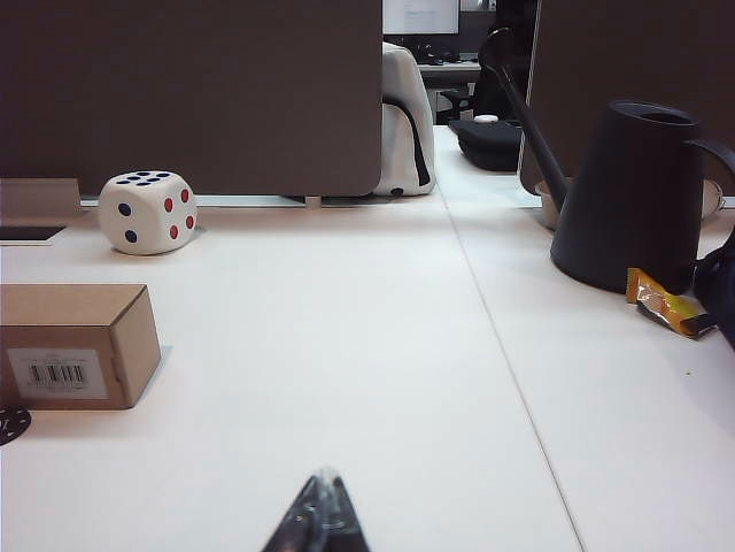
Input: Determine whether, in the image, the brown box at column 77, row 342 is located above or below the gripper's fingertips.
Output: above
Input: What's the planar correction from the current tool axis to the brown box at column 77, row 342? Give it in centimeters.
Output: left by 19.0; down by 13.7
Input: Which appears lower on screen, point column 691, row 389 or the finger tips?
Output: the finger tips
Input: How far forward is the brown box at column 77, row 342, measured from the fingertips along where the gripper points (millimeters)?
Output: 205
